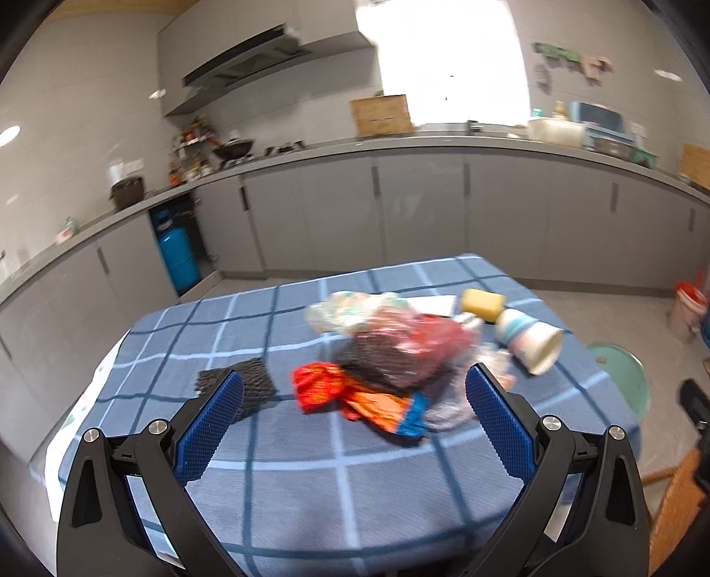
I'm trying to tell which is farther from the camera, the spot at (256,226) or the spot at (321,168).
Answer:
The spot at (256,226)
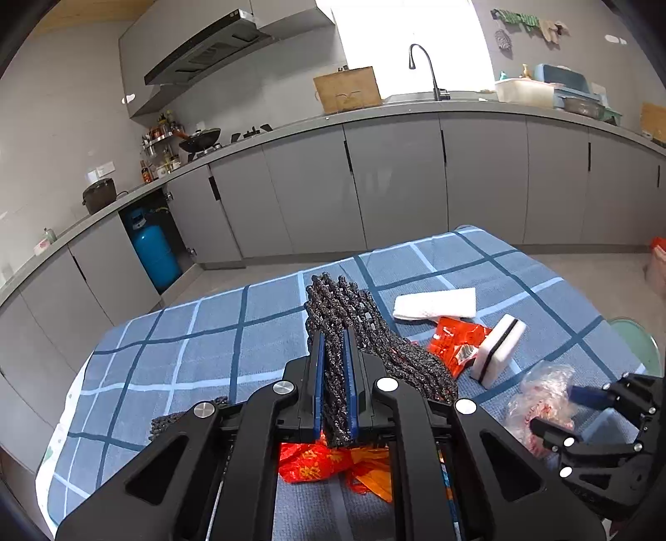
I'm trying to tell which is farther from the camera, the spot at (538,314) or the spot at (540,222).
Answer:
The spot at (540,222)
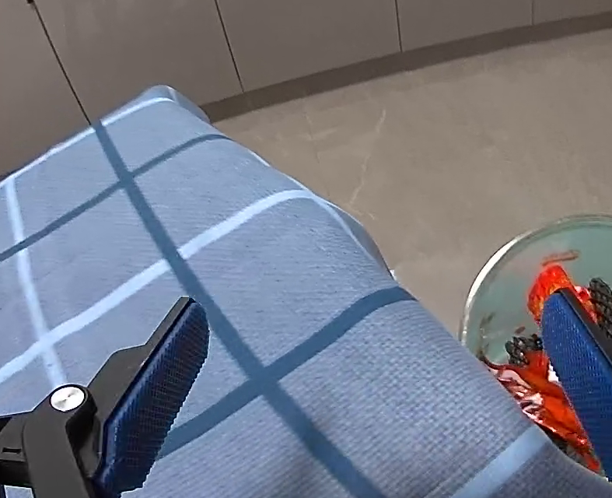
I'm trying to tell which is farther from the camera, the spot at (472,43) or the spot at (260,328).
Answer:
The spot at (472,43)
